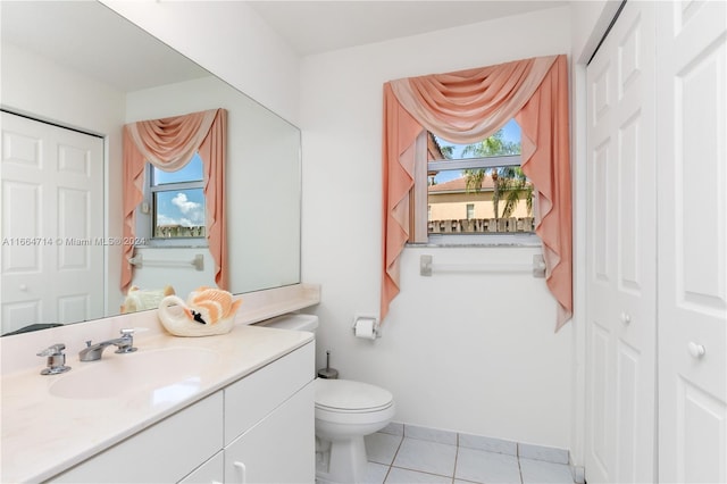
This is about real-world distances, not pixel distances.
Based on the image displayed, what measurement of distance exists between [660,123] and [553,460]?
1.78 metres

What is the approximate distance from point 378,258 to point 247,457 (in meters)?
1.39

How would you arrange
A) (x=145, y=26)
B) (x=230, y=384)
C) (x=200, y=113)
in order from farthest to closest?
(x=200, y=113) → (x=145, y=26) → (x=230, y=384)

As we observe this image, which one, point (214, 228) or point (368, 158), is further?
point (368, 158)

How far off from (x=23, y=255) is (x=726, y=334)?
5.93ft

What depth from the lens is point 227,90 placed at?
1790 millimetres

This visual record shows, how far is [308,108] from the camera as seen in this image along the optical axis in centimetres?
242

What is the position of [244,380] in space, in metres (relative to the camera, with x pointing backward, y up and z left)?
(-1.00, -0.40, 0.35)

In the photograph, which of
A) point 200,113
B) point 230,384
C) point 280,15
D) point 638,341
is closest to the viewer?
point 230,384

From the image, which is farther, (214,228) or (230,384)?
(214,228)

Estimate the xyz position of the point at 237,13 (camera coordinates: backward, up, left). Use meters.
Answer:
(-1.83, 1.23, 0.67)

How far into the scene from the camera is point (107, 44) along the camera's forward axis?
1.24 metres

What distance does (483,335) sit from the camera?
2012 millimetres

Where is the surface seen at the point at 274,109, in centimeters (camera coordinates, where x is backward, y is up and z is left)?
(-217, 84, 57)

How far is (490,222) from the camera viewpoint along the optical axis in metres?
2.05

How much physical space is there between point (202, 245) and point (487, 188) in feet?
5.36

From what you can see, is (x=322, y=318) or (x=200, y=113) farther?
(x=322, y=318)

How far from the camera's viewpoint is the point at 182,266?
1562 millimetres

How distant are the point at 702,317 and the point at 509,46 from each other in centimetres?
176

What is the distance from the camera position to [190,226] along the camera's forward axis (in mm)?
1633

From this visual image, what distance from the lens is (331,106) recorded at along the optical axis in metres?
2.36

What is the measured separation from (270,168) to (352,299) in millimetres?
997

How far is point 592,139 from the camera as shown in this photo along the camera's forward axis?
164 centimetres
